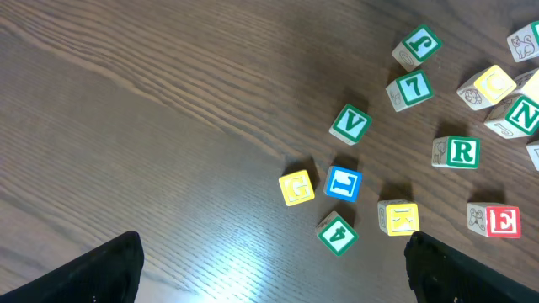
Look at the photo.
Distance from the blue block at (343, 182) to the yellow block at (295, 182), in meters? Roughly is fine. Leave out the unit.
0.05
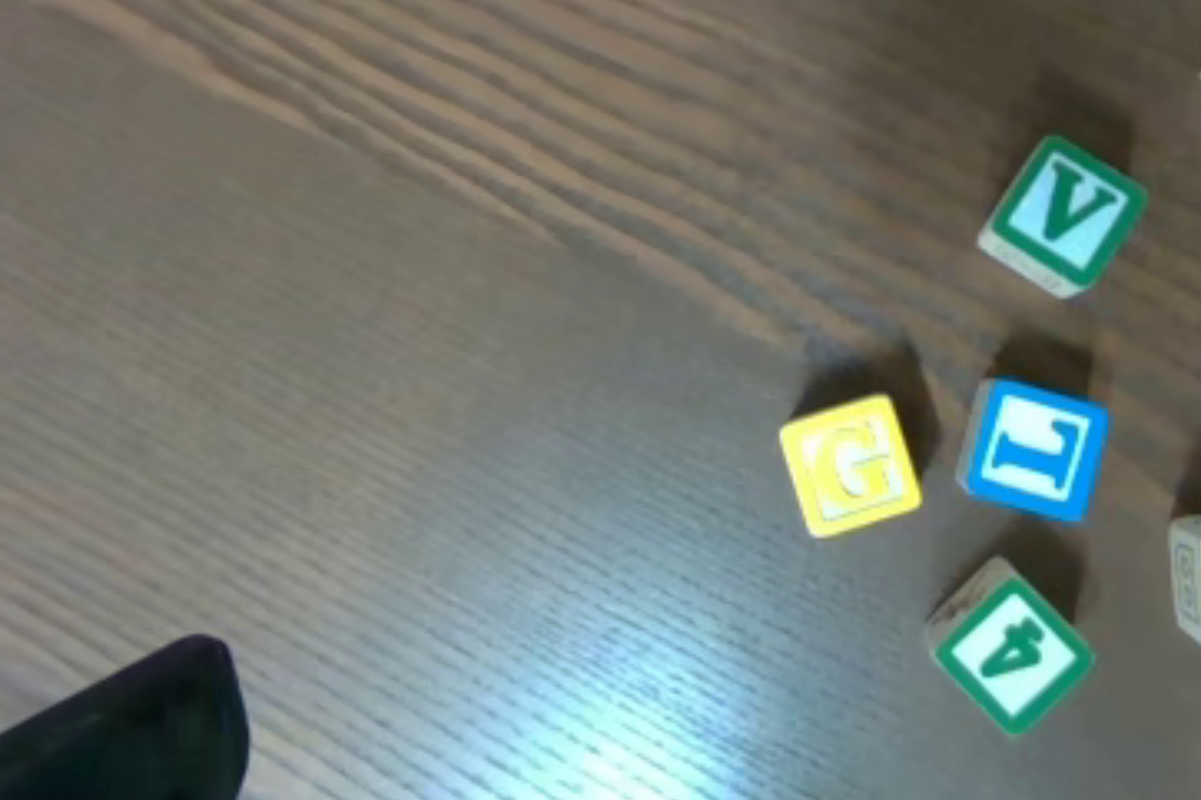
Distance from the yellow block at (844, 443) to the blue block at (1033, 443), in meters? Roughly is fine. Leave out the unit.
0.05
